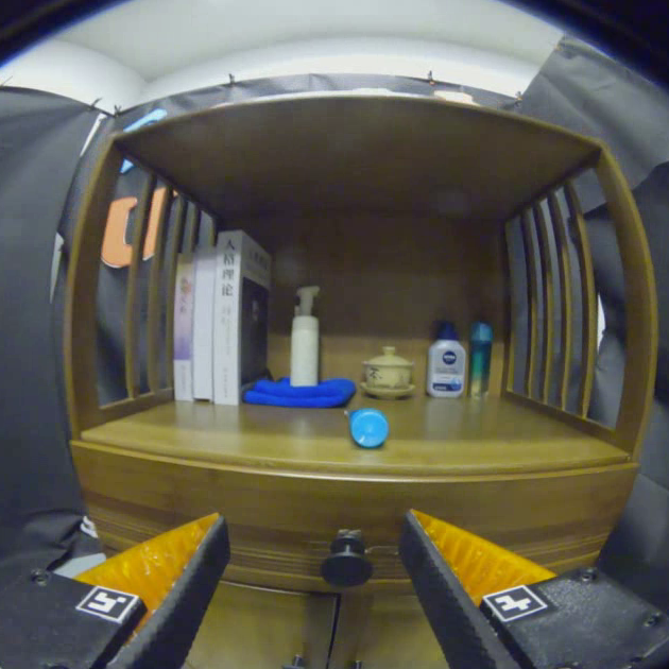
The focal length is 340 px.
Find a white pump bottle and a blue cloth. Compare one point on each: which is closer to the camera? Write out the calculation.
White pump bottle: pixel (303, 323), depth ≈ 53.5 cm
Blue cloth: pixel (279, 394), depth ≈ 46.1 cm
Depths: 46.1 < 53.5
Answer: blue cloth
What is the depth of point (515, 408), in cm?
43.5
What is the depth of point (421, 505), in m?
0.22
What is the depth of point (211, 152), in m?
0.31
